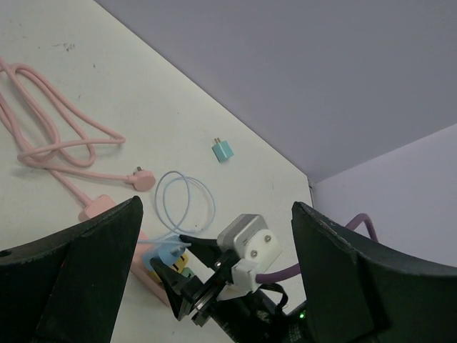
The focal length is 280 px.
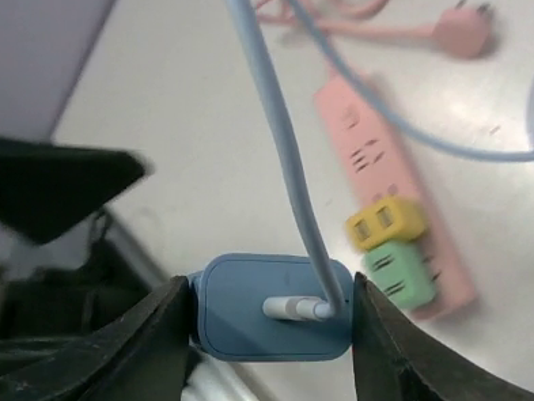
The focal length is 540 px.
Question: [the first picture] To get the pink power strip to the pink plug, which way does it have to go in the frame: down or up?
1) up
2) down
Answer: 1) up

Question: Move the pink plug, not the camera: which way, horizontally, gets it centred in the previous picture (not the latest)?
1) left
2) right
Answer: 2) right

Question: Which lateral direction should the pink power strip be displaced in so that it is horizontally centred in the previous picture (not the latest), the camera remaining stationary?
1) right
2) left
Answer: 1) right

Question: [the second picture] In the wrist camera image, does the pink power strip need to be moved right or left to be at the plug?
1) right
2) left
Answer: 1) right

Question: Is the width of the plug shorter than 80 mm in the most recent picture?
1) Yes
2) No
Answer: 1) Yes

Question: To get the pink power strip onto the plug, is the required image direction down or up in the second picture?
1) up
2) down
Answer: 1) up

